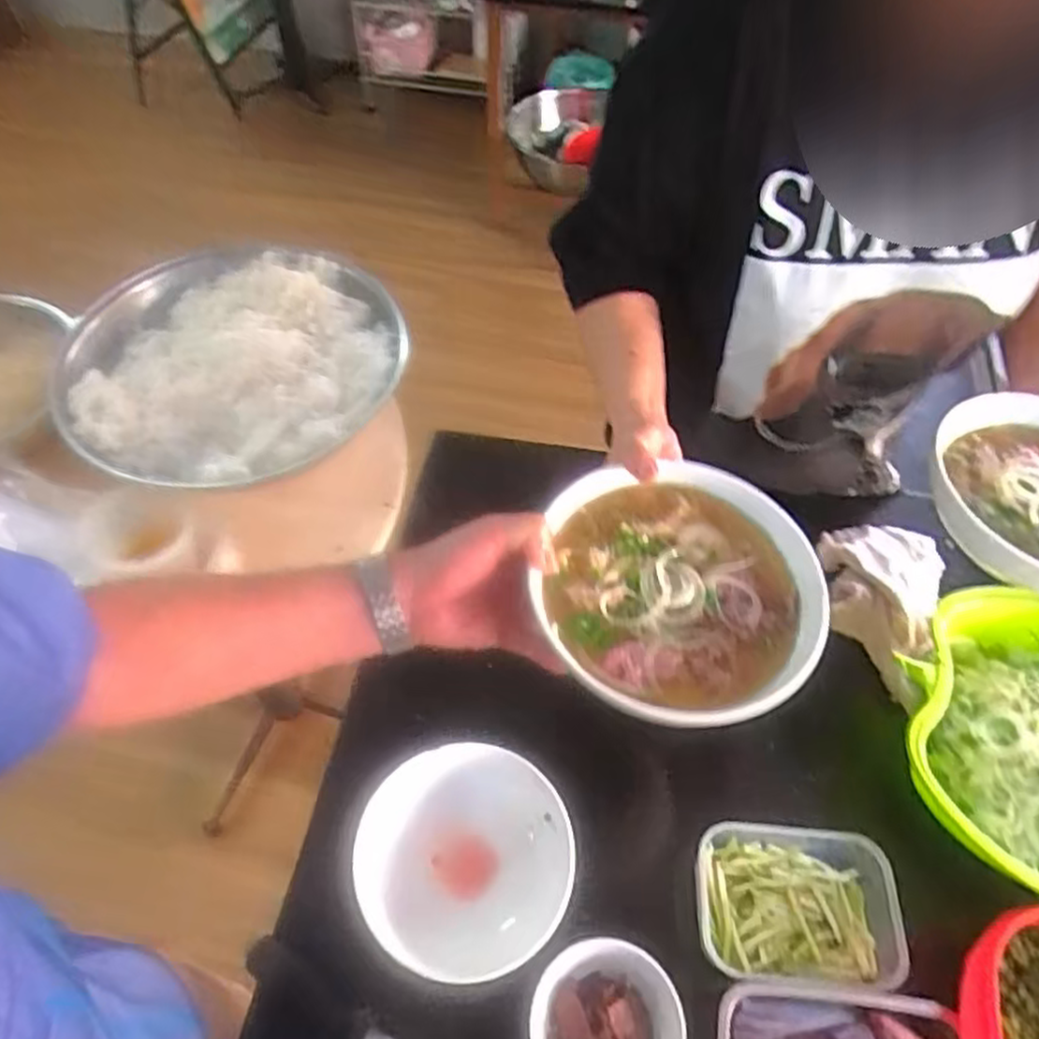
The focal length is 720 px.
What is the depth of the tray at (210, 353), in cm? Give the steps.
Edges: (52, 392), (409, 339)
True size ≈ 39.4 cm
Size in the image = sqrt((409 - 52)^2 + (392 - 339)^2) = 361 px
Depth = focal length * true size / size in the image = 720 * 39.4 / 361 = 78.6 cm
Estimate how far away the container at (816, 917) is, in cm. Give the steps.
Edges: (696, 906), (901, 906)
True size ≈ 16.3 cm
Size in the image = 901 - 696 = 205 px
Depth = focal length * true size / size in the image = 720 * 16.3 / 205 = 57.2 cm
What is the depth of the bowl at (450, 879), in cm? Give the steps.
Edges: (463, 741), (463, 986)
True size ≈ 19.9 cm
Size in the image = 986 - 741 = 245 px
Depth = focal length * true size / size in the image = 720 * 19.9 / 245 = 58.5 cm
